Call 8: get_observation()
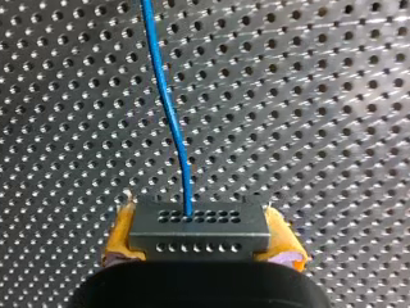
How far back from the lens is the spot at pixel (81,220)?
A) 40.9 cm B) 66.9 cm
A
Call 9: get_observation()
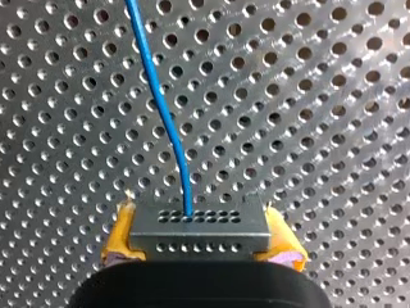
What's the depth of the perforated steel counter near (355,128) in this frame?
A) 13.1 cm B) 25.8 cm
B
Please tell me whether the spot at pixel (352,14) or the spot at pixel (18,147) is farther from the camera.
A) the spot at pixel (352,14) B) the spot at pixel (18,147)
B
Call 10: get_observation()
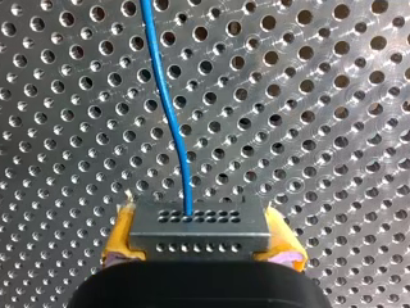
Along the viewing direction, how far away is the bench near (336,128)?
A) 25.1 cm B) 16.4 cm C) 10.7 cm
A
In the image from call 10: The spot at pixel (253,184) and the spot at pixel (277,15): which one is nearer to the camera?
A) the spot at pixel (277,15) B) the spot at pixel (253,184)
A
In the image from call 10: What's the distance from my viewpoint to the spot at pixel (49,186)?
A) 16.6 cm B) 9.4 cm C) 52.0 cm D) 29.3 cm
D
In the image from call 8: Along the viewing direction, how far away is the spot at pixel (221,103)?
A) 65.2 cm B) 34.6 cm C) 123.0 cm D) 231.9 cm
B
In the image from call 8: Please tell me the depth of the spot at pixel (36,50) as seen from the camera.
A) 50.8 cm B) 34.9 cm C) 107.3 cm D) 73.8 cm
B
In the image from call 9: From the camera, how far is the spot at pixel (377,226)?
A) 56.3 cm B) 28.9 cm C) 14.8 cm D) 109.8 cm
B
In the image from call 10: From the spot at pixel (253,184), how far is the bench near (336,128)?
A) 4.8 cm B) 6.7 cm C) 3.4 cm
B
